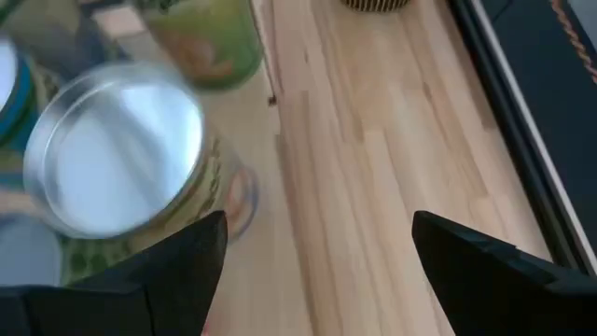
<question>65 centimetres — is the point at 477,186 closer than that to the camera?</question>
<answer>Yes.</answer>
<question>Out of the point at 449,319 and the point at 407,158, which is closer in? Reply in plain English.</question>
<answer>The point at 449,319, it seems.</answer>
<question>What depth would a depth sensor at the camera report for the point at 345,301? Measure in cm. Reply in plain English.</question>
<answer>Roughly 31.2 centimetres from the viewpoint.</answer>
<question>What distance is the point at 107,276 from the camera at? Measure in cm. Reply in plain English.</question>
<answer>Maybe 6.1 centimetres.</answer>
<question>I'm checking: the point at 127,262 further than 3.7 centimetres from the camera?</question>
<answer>Yes.</answer>
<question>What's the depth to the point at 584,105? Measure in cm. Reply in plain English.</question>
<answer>It's about 35.5 centimetres away.</answer>
